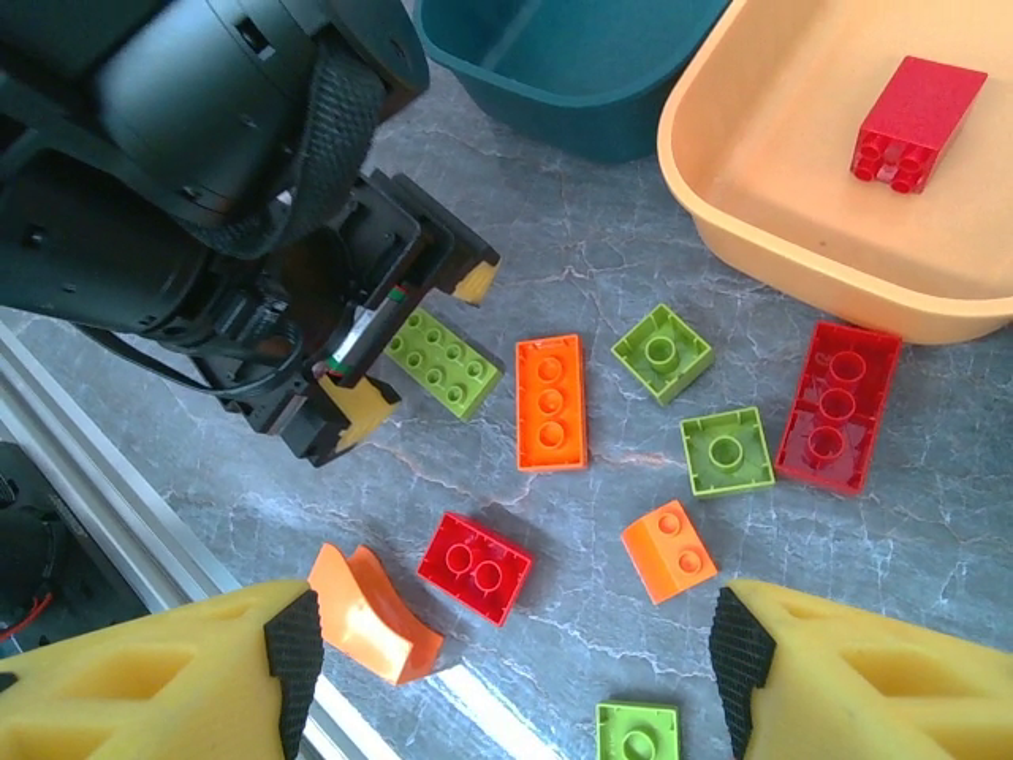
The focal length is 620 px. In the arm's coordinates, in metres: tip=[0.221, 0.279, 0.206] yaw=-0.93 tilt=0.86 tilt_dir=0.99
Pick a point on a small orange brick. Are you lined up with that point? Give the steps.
Small orange brick: pixel (667, 550)
Spot straight below the gripper: (672, 598)
Gap right in the picture ≈ 0.001 m
Gap up in the picture ≈ 0.018 m
Picture right, in the arm's axes = (cos(yaw), sin(yaw)) = (cos(-0.93), sin(-0.93)) = (0.598, -0.802)
Picture up, in the arm's axes = (-sin(yaw), cos(yaw)) = (0.802, 0.598)
Move = gap right * picture right + gap up * picture up = 0.001 * (0.598, -0.802) + 0.018 * (0.802, 0.598) = (0.015, 0.010) m
Goal = tip + move = (0.221, 0.279) + (0.015, 0.010) = (0.236, 0.289) m
Distance to move = sqrt(0.015^2 + 0.010^2) = 0.018 m
Lined up (within 0.02 m)? 0.018 < 0.02, so yes
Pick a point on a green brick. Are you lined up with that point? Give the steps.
Green brick: pixel (662, 352)
Spot straight below the gripper: (672, 598)
Gap right in the picture ≈ 0.004 m
Gap up in the picture ≈ 0.104 m
Picture right, in the arm's axes = (cos(yaw), sin(yaw)) = (cos(-0.93), sin(-0.93)) = (0.598, -0.802)
Picture up, in the arm's axes = (-sin(yaw), cos(yaw)) = (0.802, 0.598)
Move = gap right * picture right + gap up * picture up = 0.004 * (0.598, -0.802) + 0.104 * (0.802, 0.598) = (0.086, 0.059) m
Goal = tip + move = (0.221, 0.279) + (0.086, 0.059) = (0.307, 0.338) m
Distance to move = sqrt(0.086^2 + 0.059^2) = 0.104 m
Lined up (within 0.02 m)? 0.104 >= 0.02, so no
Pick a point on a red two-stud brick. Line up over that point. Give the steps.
Red two-stud brick: pixel (472, 562)
Spot straight below the gripper: (672, 598)
Gap right in the picture ≈ -0.086 m
Gap up in the picture ≈ 0.014 m
Picture right, in the arm's axes = (cos(yaw), sin(yaw)) = (cos(-0.93), sin(-0.93)) = (0.598, -0.802)
Picture up, in the arm's axes = (-sin(yaw), cos(yaw)) = (0.802, 0.598)
Move = gap right * picture right + gap up * picture up = -0.086 * (0.598, -0.802) + 0.014 * (0.802, 0.598) = (-0.040, 0.077) m
Goal = tip + move = (0.221, 0.279) + (-0.040, 0.077) = (0.181, 0.356) m
Distance to move = sqrt((-0.040)^2 + 0.077^2) = 0.087 m
Already lined up (within 0.02 m)? 0.087 >= 0.02, so no
